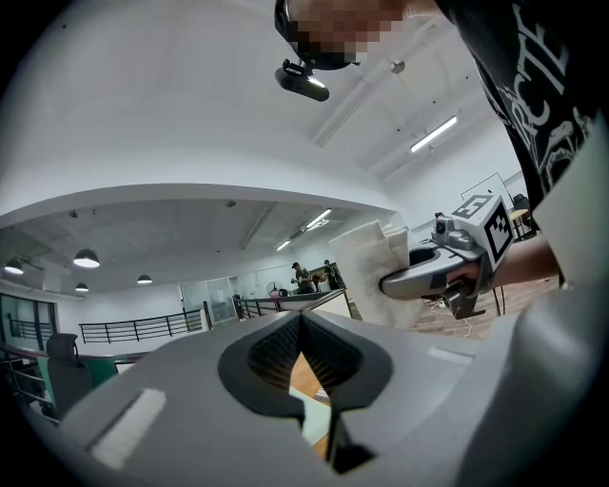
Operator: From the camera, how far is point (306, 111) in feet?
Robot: 6.2 feet
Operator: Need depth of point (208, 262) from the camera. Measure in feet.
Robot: 15.1 feet
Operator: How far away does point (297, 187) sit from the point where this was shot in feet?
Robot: 5.3 feet
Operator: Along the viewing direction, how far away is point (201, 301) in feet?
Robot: 15.7 feet
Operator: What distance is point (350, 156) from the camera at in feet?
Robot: 10.0 feet
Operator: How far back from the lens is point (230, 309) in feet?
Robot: 17.6 feet
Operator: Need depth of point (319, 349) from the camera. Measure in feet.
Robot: 0.3 feet
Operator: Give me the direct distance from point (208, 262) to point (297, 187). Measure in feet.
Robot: 15.4 feet
